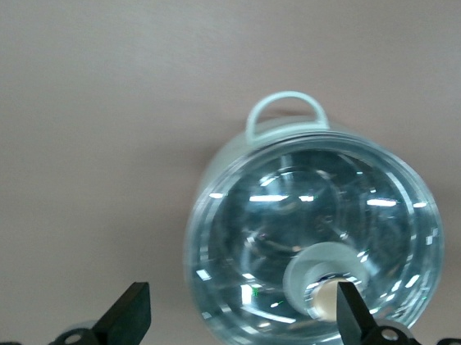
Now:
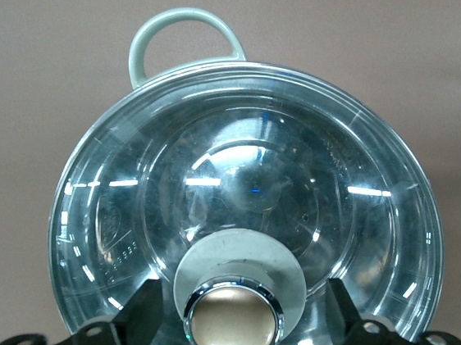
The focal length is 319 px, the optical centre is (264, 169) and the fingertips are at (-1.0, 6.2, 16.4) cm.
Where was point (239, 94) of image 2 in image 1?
[325, 149]
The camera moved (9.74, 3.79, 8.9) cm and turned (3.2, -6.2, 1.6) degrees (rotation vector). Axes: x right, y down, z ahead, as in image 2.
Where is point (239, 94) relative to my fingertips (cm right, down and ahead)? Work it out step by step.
In image 1: (325, 149)
Lens distortion: small
Corrected for the turn = (325, 149) rotated by (-3.2, 6.2, -1.6) degrees = (361, 164)
Shift in x = 361 − 239 = 122 px
Pixels from centre = 361 − 264 = 97 px
Depth = (focal length × move right − pixels from centre × move ahead) / shift = (319 × 9.74 − 97 × 8.9) / 122 = (3107.06 − 863.3) / 122 = 2243.76 / 122 = 18.4 cm
Right of the camera = (x − centre x) × depth / focal length = (239 − 264) × 18.4 / 319 = -1.4 cm
Down from the camera = (y − centre y) × depth / focal length = (94 − 169) × 18.4 / 319 = -4.3 cm
From the fingertips = (right, down, depth) − fingertips = (-1.4, -4.3, 18.4) − (-1.0, 6.2, 16.4) = (-0.4, -10.5, 2.0) cm
Between the fingers? no
